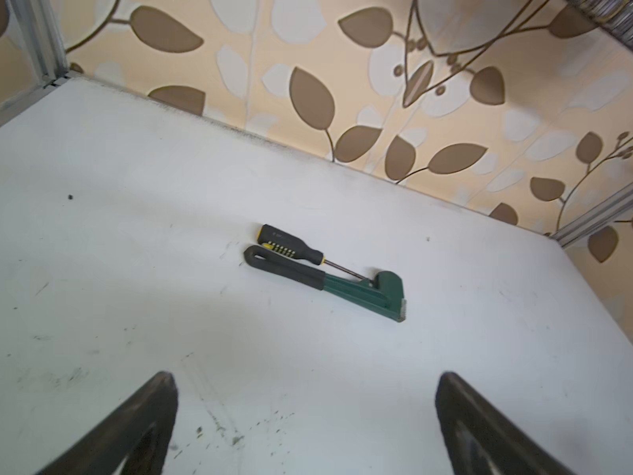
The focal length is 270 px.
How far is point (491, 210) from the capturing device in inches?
26.66

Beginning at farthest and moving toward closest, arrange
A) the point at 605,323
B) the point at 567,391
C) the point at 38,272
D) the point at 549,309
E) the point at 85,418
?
the point at 605,323 → the point at 549,309 → the point at 567,391 → the point at 38,272 → the point at 85,418

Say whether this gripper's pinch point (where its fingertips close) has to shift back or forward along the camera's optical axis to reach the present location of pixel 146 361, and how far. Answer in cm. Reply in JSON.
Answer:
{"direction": "forward", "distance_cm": 13.4}

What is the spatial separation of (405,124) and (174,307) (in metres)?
0.488

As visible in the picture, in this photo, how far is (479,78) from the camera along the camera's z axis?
46.4cm

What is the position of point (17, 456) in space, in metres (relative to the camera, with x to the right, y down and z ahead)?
(-0.202, 0.138, 0.172)

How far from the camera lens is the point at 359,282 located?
1.145ft

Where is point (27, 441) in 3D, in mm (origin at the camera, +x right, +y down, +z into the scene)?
(-201, 133, 177)

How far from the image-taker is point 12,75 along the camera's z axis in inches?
13.57

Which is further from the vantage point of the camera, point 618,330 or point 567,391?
point 618,330

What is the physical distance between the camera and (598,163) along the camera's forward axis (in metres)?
0.589

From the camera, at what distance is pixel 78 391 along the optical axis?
201 mm

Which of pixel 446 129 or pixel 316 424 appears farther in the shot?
pixel 446 129

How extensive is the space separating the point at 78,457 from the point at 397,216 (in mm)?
501

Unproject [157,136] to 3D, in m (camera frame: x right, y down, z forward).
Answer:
(-0.244, -0.145, 0.397)

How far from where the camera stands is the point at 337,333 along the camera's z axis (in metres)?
0.316

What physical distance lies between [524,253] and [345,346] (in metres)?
0.527

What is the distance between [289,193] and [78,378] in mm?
321

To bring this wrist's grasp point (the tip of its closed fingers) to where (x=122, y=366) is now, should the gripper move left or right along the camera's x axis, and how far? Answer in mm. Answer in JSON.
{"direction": "left", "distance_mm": 162}

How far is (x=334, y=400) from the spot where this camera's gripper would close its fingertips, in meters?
0.206

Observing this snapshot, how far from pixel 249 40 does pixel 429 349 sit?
504mm

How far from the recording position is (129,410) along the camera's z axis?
0.240 feet

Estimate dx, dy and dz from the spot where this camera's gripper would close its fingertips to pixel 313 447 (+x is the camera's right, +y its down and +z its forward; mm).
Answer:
(0, 128, 144)

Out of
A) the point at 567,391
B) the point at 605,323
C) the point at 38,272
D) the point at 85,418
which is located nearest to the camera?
the point at 85,418

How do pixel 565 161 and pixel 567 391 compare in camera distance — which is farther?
pixel 565 161

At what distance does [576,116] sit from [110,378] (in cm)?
79.3

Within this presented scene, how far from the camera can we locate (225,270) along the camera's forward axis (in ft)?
1.012
